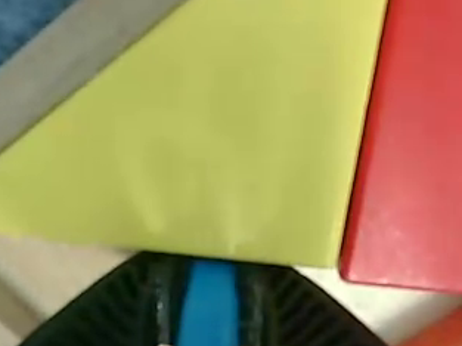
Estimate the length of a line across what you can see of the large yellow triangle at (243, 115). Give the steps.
Physical span ~ 4.5 cm
Opposite edges: (165, 19), (341, 236)
Span in the image = sqrt((341 - 165)**2 + (236 - 19)**2) = 279 px
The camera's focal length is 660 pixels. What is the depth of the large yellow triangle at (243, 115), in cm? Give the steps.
Depth = focal length * physical span / span in the image = 660 * 4.5 / 279 = 10.6 cm
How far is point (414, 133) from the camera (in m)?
0.103
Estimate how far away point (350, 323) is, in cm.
9.9
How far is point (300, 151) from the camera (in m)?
0.106
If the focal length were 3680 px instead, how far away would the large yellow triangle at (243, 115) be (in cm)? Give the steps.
Depth = focal length * physical span / span in the image = 3680 * 4.5 / 279 = 59.4 cm
